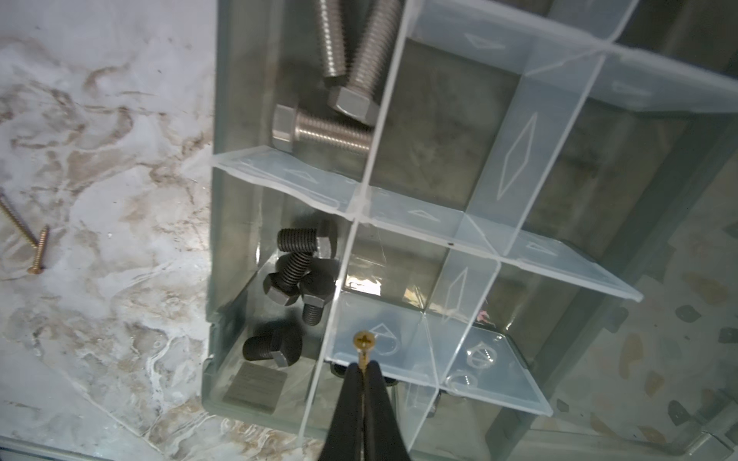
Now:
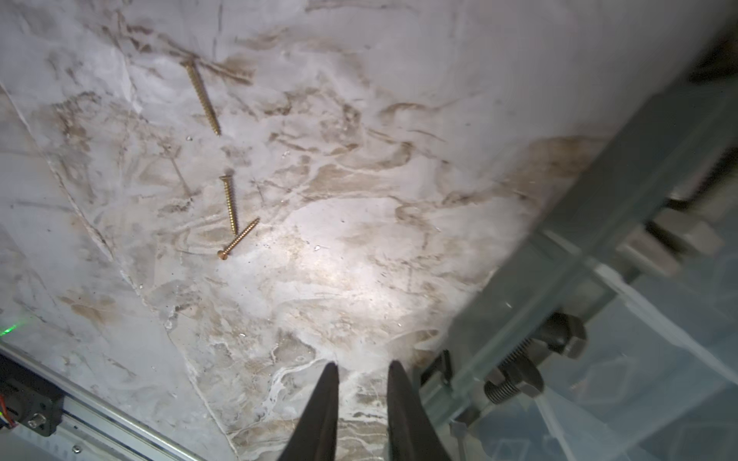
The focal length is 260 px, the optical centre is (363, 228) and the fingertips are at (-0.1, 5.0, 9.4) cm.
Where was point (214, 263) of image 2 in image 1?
[38, 280]
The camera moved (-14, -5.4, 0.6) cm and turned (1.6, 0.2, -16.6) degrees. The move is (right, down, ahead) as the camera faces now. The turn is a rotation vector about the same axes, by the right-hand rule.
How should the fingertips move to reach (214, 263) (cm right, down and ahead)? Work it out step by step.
Same point in image 1: (38, 280)
Lens distortion: small
Without the rotation = (38, 280) rotated by (-1.6, -0.2, 16.6) degrees = (33, 192)
Shift in x = 33 − 214 = -181 px
Pixels from centre = 33 − 363 = -330 px
Depth = (focal length × move right − pixels from centre × move ahead) ÷ shift = (260 × (-14) − (-330) × 0.6) ÷ (-181) = (-3640 − (-198)) ÷ (-181) = -3442 ÷ (-181) = 19.0 cm
Right of the camera ≈ -10.9 cm
Down from the camera ≈ 2.4 cm
Offset = (right, down, depth) − fingertips = (-10.9, 2.4, 19.0) − (-0.1, 5.0, 9.4) = (-10.8, -2.6, 9.6) cm
Between the fingers? no
